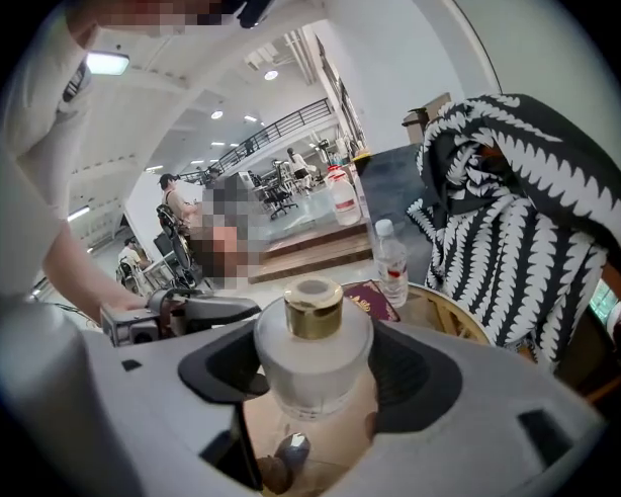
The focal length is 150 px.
Question: Quick one: depth of pixel (333,187)? In centimeters, please. Leave out the unit.
Answer: 157.3

Question: How far away from the viewer does the container at (313,361) sit? In centimeters, please. Leave out the unit.
Answer: 6.0

Question: Along the viewing direction, how far away is the gold cap at (313,304)? In centimeters, please. Leave out the unit.
Answer: 6.2

